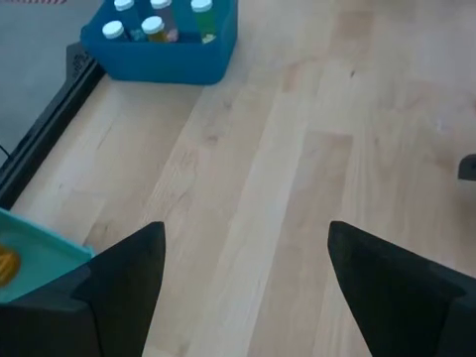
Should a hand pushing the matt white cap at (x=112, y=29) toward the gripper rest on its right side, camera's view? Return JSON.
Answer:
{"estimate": "no"}
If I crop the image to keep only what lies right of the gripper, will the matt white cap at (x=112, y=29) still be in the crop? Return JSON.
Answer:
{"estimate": "no"}
